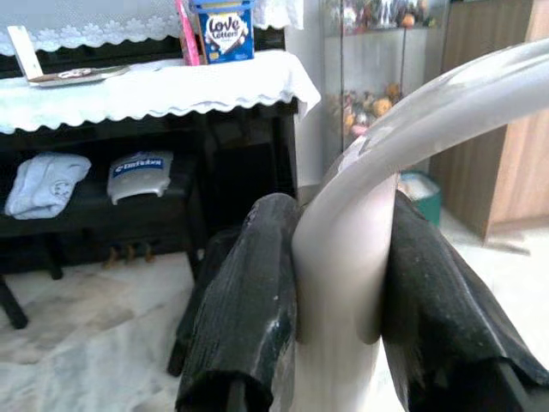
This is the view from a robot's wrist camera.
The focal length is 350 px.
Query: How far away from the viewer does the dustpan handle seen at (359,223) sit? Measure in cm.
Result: ~6.1 cm
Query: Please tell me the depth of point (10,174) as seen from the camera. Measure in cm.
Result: ~102.1 cm
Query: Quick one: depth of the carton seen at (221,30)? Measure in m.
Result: ~0.915 m
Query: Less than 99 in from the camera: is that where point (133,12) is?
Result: yes
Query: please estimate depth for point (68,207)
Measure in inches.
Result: ~36.2 in
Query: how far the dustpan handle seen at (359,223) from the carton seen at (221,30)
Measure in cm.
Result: ~98.1 cm
